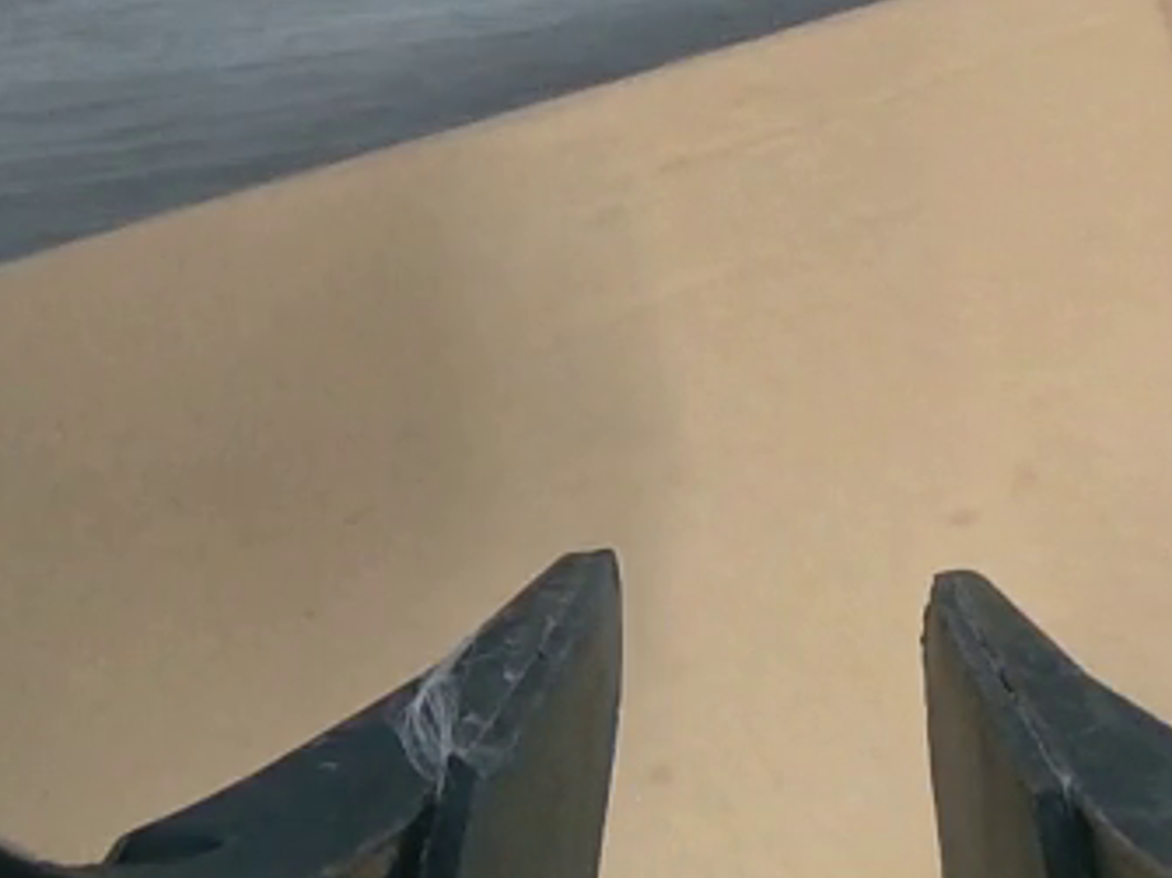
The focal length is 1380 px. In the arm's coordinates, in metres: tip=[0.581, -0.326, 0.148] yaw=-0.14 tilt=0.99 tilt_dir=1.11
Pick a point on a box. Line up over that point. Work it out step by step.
Box: at (820, 316)
Where the gripper would land: (550, 535)
Error right in the picture ≈ 0.043 m
Error up in the picture ≈ 0.036 m
Picture right, in the arm's axes = (cos(yaw), sin(yaw)) = (cos(-0.14), sin(-0.14)) = (0.990, -0.140)
Picture up, in the arm's axes = (-sin(yaw), cos(yaw)) = (0.140, 0.990)
Move = error right · picture right + error up · picture up = 0.043 · (0.990, -0.140) + 0.036 · (0.140, 0.990) = (0.048, 0.030) m
Goal = tip + move = (0.581, -0.326) + (0.048, 0.030) = (0.629, -0.296) m
Distance to move = √(0.048² + 0.030²) = 0.057 m
Lined up before the move (within 0.02 m)? 0.057 ≥ 0.02, so no
